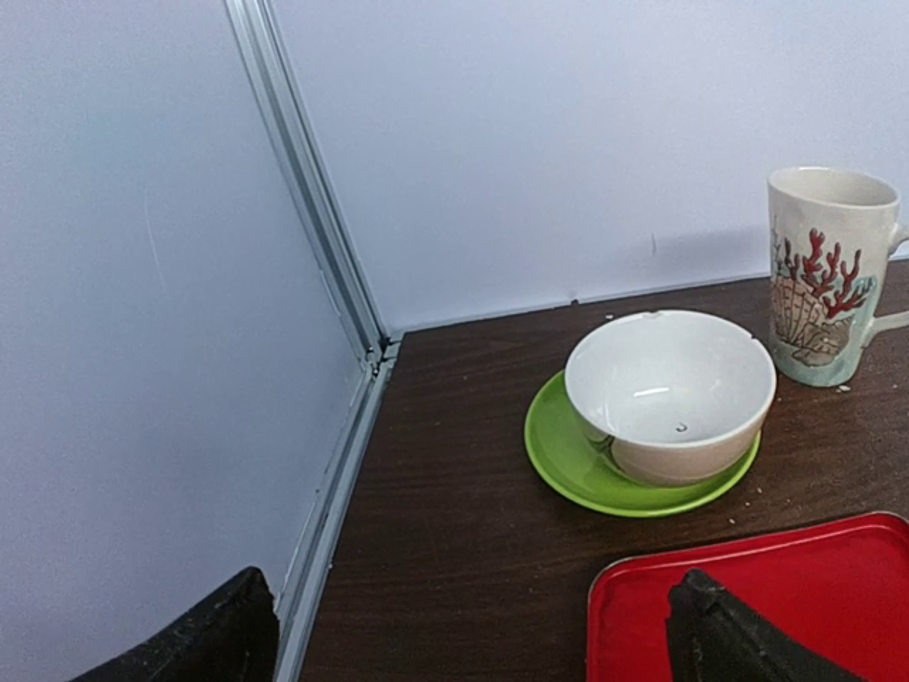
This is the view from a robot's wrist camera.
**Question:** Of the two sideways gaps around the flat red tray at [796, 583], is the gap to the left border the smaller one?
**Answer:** No.

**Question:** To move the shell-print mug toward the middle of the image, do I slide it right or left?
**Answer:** Left.

